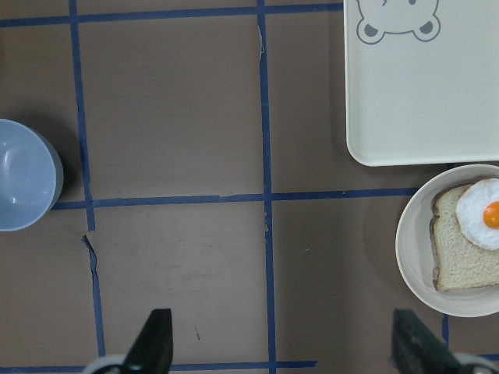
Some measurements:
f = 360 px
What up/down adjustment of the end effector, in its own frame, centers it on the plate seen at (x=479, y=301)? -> 12.7 cm down
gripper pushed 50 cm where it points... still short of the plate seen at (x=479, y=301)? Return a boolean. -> False
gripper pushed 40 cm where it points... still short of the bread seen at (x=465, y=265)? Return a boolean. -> False
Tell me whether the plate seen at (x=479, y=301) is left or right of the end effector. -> Right
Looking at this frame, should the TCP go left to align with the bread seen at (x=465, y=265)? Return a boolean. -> False
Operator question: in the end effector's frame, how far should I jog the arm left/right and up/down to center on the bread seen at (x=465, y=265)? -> 26.5 cm right / 7.5 cm down
